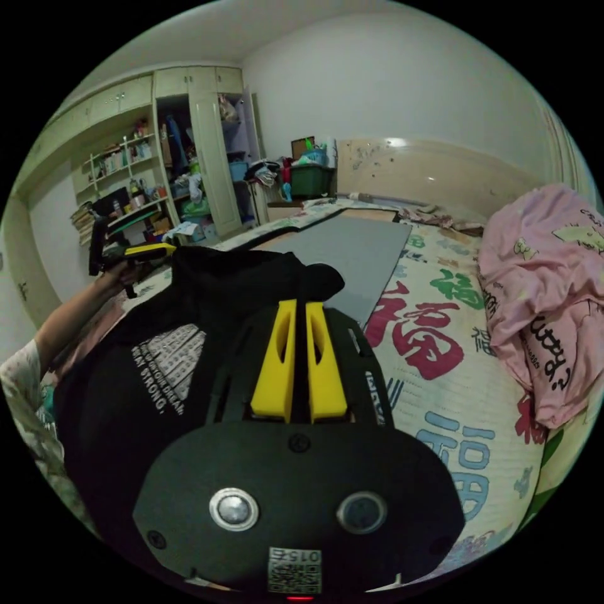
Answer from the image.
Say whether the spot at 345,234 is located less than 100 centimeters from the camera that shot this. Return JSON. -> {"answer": true}
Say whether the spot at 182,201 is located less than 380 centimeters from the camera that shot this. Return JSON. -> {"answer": true}
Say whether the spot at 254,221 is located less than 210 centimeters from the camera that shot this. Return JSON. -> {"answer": false}
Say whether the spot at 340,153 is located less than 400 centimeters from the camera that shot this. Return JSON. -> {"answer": true}
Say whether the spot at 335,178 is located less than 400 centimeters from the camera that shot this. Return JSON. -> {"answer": true}
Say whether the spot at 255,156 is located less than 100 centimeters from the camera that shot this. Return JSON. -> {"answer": false}
